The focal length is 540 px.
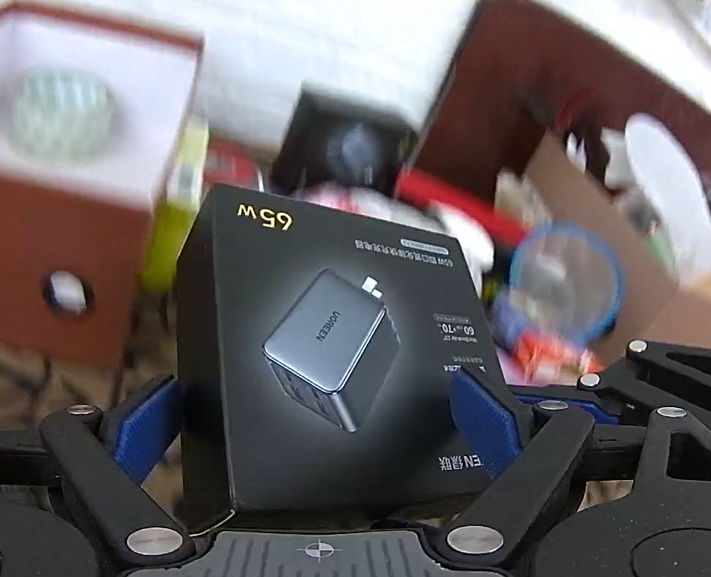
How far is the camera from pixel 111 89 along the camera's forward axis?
0.428m

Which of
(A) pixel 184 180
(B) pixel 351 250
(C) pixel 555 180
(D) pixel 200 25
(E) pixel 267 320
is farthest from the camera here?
(C) pixel 555 180

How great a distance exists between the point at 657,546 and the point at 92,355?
0.866 feet

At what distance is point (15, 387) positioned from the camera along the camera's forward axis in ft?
0.764

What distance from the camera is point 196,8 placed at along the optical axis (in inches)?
18.47

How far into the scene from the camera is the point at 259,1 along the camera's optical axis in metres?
0.478

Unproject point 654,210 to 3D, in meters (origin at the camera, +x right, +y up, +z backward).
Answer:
(0.281, 0.068, -0.452)

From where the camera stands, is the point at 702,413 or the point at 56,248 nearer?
the point at 702,413

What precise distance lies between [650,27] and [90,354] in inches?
26.68

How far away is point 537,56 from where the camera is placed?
538 mm

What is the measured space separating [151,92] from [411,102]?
0.280m

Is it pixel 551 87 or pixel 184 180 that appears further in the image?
pixel 551 87

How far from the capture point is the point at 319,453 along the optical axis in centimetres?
12.6

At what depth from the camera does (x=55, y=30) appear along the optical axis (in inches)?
15.12

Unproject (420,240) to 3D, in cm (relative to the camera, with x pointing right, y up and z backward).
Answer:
(2.2, 1.6, -18.4)

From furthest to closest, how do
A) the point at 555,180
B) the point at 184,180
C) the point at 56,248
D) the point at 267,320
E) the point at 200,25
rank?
the point at 555,180
the point at 200,25
the point at 184,180
the point at 56,248
the point at 267,320

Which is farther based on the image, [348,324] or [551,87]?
[551,87]

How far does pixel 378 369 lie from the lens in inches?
5.74

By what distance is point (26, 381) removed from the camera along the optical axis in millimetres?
238

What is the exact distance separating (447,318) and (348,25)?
437 millimetres

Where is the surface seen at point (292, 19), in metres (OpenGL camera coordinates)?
(-0.060, 0.268, -0.494)

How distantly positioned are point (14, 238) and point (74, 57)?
288mm

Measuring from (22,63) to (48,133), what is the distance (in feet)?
0.354
